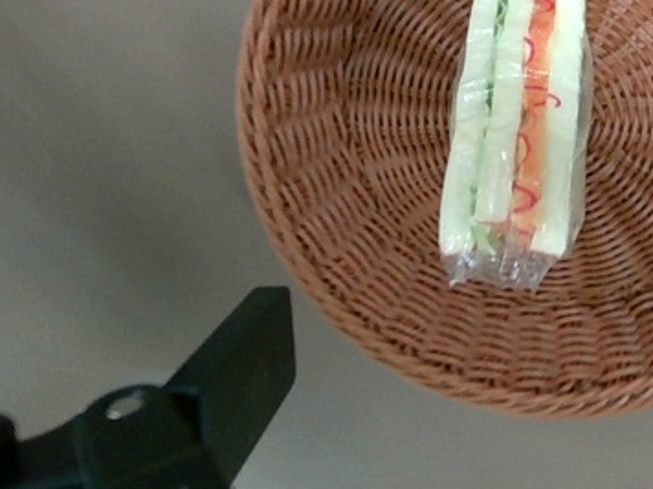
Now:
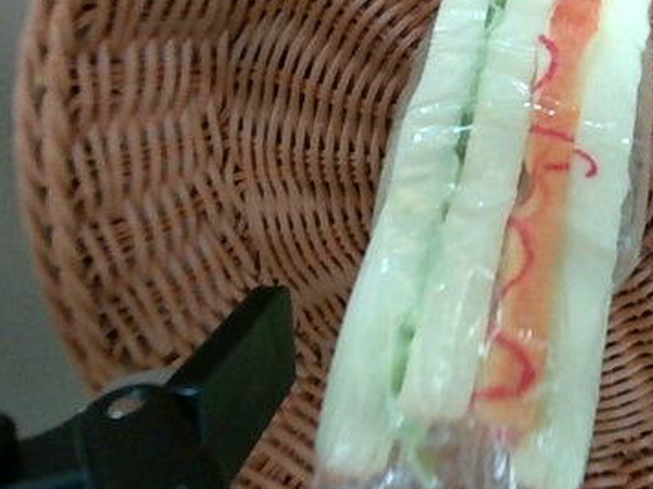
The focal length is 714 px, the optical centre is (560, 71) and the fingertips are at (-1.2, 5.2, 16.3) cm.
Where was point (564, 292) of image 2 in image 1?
[547, 161]
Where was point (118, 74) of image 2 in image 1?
[288, 93]
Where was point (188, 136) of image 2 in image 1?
[327, 127]
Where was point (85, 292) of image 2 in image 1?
[288, 222]
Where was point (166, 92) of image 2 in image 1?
[313, 102]
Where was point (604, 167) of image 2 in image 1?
[564, 101]
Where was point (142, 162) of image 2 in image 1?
[305, 145]
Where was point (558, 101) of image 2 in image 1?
[537, 71]
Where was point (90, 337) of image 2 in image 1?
[297, 249]
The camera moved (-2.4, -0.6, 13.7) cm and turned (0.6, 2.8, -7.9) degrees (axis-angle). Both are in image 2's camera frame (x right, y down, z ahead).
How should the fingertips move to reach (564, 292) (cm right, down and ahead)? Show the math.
Match in image 1: (547, 161)
Lens distortion: small
Without the rotation = (547, 161) rotated by (-0.6, -2.8, 7.9) degrees = (499, 164)
Parallax in y = 164 - 292 = -128 px
Pixels from centre = 164 - 71 = 93 px
Depth = (focal length * move down - pixels from centre * move ahead) / parallax = (714 * (-0.6) - 93 * 13.7) / (-128) = (-428.4 - 1274.1) / (-128) = -1702.5 / (-128) = 13.3 cm
Right of the camera = (x - centre x) * depth / focal length = (564 - 560) * 13.3 / 714 = 0.1 cm
Down from the camera = (y - centre y) * depth / focal length = (292 - 71) * 13.3 / 714 = 4.1 cm
From the fingertips = (right, down, depth) - fingertips = (0.1, 4.1, 13.3) - (-1.2, 5.2, 16.3) = (1.3, -1.1, -3.0) cm
Between the fingers? maybe
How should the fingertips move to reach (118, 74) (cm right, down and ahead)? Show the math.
Match in image 1: (288, 93)
Lens distortion: small
Without the rotation = (288, 93) rotated by (-0.6, -2.8, 7.9) degrees = (246, 60)
Parallax in x = 246 - 118 = 128 px
Pixels from centre = 246 - 560 = -314 px
Depth = (focal length * move right - pixels from centre * move ahead) / parallax = (714 * (-2.4) - (-314) * 13.7) / 128 = (-1713.6 - (-4301.8)) / 128 = 2588.2 / 128 = 20.2 cm
Right of the camera = (x - centre x) * depth / focal length = (118 - 560) * 20.2 / 714 = -12.5 cm
Down from the camera = (y - centre y) * depth / focal length = (74 - 71) * 20.2 / 714 = 0.1 cm
From the fingertips = (right, down, depth) - fingertips = (-12.5, 0.1, 20.2) - (-1.2, 5.2, 16.3) = (-11.3, -5.1, 3.9) cm
Between the fingers? no
